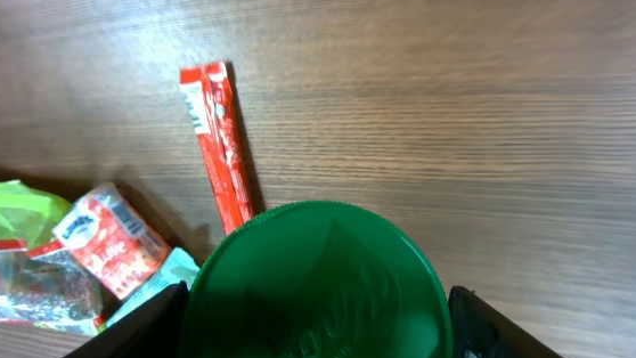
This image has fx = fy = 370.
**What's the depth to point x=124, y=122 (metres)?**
0.265

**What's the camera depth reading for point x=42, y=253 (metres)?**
0.291

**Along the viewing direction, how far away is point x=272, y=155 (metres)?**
0.248

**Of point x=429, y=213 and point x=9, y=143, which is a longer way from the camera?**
point x=9, y=143

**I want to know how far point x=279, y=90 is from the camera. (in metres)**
0.233

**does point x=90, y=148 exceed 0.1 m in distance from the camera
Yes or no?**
yes

